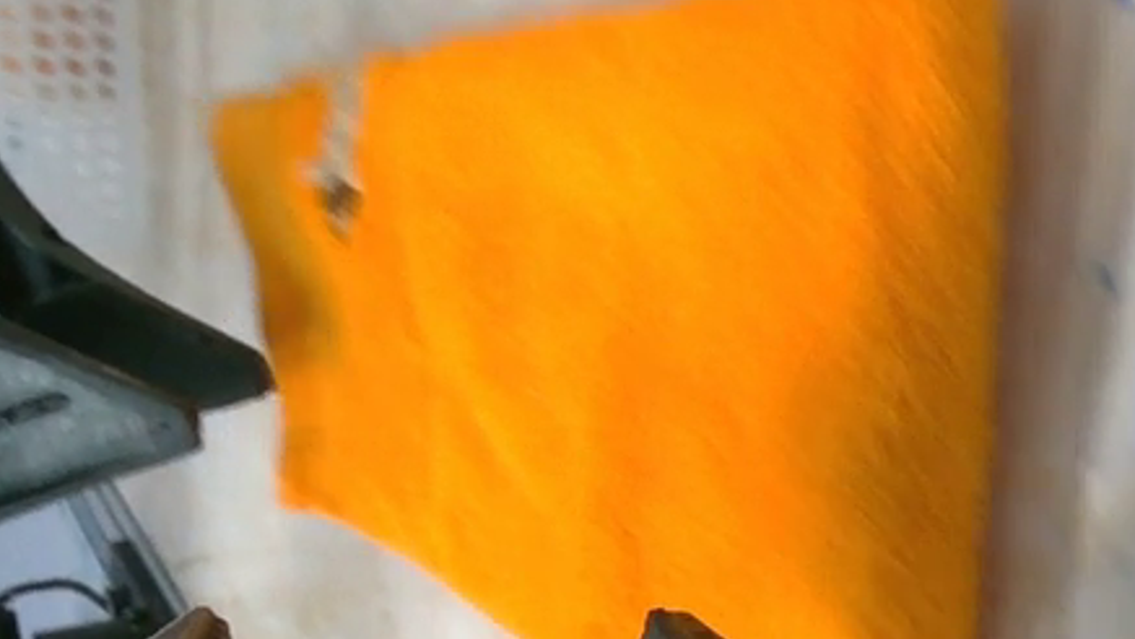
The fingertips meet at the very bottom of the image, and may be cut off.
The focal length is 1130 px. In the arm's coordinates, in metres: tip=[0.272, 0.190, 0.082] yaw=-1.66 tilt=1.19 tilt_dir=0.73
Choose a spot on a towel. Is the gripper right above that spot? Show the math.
Towel: at (629, 313)
Spot straight below the gripper: (760, 577)
Gap right in the picture ≈ -0.032 m
Gap up in the picture ≈ 0.040 m
Picture right, in the arm's axes = (cos(yaw), sin(yaw)) = (cos(-1.66), sin(-1.66)) = (-0.089, -0.996)
Picture up, in the arm's axes = (-sin(yaw), cos(yaw)) = (0.996, -0.089)
Move = gap right × picture right + gap up × picture up = -0.032 × (-0.089, -0.996) + 0.040 × (0.996, -0.089) = (0.043, 0.028) m
New position = tip + move = (0.272, 0.190) + (0.043, 0.028) = (0.315, 0.218) m
Distance to move = √(0.043² + 0.028²) = 0.051 m
Lined up (within 0.02 m)? 0.051 ≥ 0.02, so no
